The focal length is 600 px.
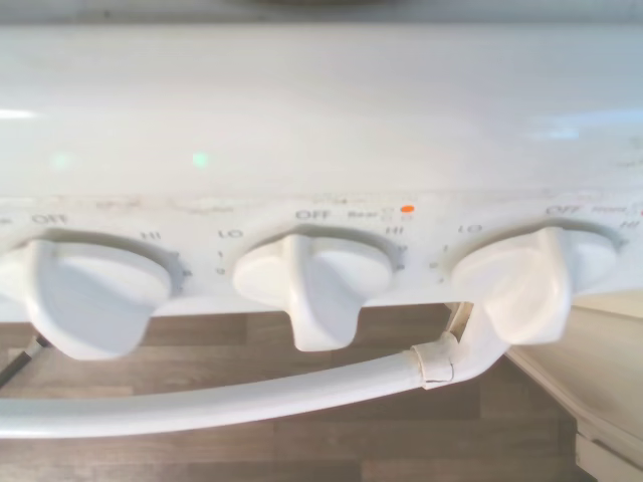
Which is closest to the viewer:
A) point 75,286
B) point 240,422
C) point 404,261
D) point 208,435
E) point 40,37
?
point 40,37

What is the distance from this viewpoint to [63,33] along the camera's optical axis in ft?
0.424

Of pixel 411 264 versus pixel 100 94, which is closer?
pixel 100 94

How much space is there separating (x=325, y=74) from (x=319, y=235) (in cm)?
5.4

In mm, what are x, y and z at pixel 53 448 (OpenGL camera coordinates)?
(-467, -345, -1028)

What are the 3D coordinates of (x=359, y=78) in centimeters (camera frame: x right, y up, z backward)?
(0.6, 3.7, -13.4)

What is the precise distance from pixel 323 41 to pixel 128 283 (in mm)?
94

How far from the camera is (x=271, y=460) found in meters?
1.055

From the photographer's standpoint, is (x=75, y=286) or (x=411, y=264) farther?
(x=411, y=264)

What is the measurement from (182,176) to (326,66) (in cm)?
4.4

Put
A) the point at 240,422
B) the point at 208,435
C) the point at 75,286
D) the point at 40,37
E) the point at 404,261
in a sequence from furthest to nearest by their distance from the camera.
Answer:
the point at 208,435, the point at 240,422, the point at 404,261, the point at 75,286, the point at 40,37

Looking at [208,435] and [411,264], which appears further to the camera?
[208,435]

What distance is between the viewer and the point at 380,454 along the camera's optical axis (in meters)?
1.070

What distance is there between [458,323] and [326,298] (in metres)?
0.130

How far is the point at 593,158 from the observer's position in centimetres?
14.9

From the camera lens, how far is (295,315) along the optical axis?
0.552ft

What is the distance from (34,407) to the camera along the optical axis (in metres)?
0.268

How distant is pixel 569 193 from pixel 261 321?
3.047 ft

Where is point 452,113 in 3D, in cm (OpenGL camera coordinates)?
(2.8, 3.0, -13.8)

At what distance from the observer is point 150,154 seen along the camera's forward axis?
140 millimetres

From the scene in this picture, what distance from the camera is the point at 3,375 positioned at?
1.019 metres

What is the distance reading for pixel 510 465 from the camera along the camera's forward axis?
3.563 ft

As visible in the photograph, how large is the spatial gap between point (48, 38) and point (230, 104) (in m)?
0.040
